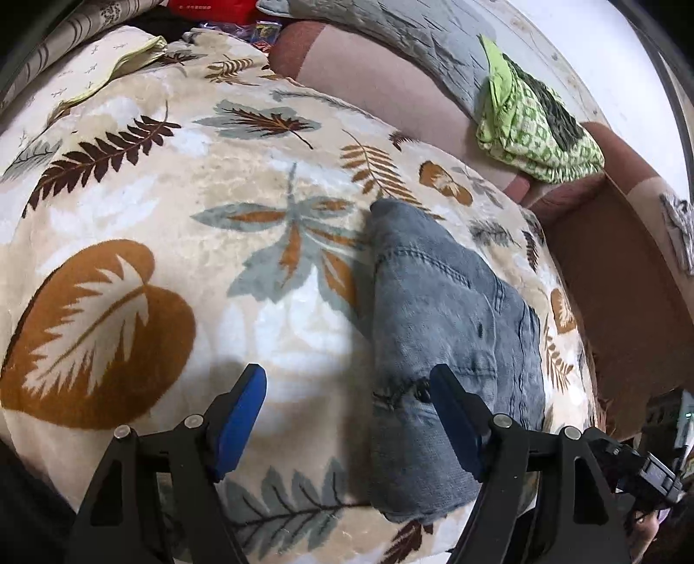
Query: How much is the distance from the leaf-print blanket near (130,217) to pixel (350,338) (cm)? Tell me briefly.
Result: The 3D distance between the leaf-print blanket near (130,217) and pixel (350,338) comes to 18.2 cm.
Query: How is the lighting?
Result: The scene is evenly lit and clear enough to make out the fabric patterns.
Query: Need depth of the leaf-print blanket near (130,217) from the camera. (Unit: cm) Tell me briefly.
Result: From the viewpoint of this photo, the leaf-print blanket near (130,217) is 13.6 cm away.
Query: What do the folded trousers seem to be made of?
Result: They seem to be made of denim.
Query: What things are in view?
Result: Folded grey jeans, leaf-print bedding, green patterned cloth, grey pillow or cushion, brown-and-pink padded edge, black gripper fingers
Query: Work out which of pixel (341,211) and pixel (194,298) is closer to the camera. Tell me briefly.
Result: In the comparison between pixel (341,211) and pixel (194,298), the closer to the camera is pixel (194,298).
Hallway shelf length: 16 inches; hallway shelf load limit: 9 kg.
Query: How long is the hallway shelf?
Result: 16 inches
